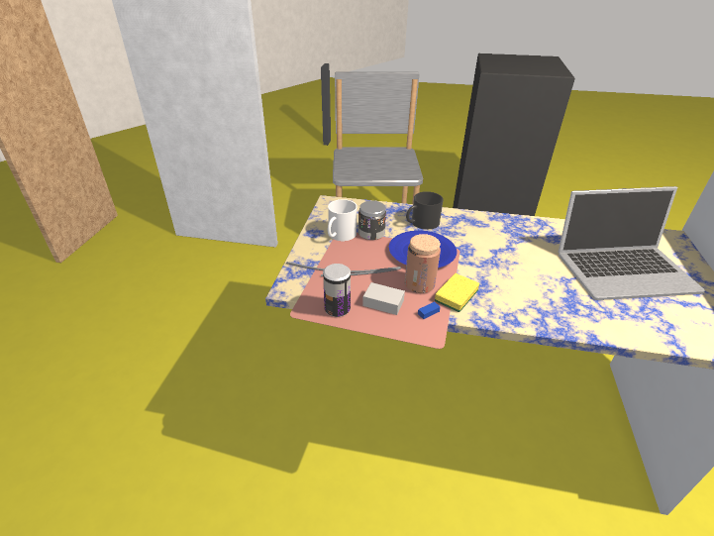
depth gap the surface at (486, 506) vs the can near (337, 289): 0.34 m
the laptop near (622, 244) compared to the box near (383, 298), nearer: The box
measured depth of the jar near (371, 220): 1.33 m
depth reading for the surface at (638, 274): 1.25 m
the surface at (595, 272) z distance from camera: 1.25 m
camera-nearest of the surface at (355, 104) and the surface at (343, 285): The surface at (343, 285)
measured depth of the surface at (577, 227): 1.29 m
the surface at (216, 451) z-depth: 1.51 m
